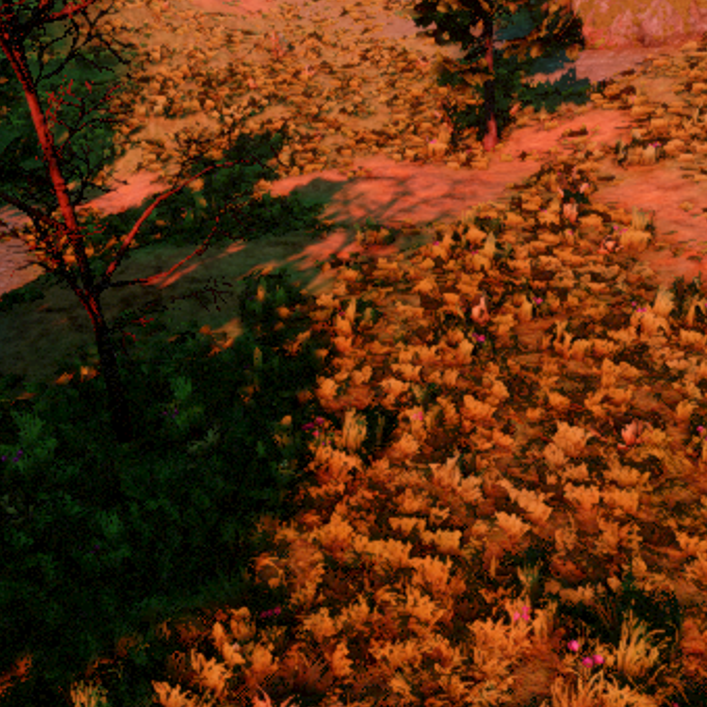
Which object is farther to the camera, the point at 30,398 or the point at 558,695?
the point at 30,398

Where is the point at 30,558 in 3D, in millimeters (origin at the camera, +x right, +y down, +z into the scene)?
(-2493, 1553, 5132)

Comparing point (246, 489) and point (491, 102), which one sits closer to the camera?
point (246, 489)

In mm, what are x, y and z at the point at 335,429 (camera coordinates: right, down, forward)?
(-177, 668, 6144)

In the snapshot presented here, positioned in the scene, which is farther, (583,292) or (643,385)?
(583,292)

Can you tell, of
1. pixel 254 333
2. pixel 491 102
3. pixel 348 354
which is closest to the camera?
pixel 348 354

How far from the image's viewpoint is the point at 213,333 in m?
7.90

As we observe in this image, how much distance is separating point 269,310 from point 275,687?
4725 millimetres

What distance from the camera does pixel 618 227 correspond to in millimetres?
9297

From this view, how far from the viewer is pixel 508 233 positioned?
32.7 feet

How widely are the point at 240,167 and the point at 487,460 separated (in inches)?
407

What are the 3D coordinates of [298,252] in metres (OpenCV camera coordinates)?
(-0.87, -1.58, 10.08)

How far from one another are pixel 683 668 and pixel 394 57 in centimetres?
1634

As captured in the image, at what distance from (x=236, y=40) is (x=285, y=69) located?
2155mm

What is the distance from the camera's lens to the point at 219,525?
5.45m

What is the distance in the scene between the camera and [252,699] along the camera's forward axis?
14.1 ft

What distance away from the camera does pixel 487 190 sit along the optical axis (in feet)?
39.0

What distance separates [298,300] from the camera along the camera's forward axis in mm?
8507

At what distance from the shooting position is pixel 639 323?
731cm

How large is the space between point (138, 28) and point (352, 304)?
1441cm

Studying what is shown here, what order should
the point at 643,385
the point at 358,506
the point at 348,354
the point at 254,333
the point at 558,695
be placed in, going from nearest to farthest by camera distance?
the point at 558,695 < the point at 358,506 < the point at 643,385 < the point at 348,354 < the point at 254,333

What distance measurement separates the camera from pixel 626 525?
521cm

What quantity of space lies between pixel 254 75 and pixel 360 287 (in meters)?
11.1
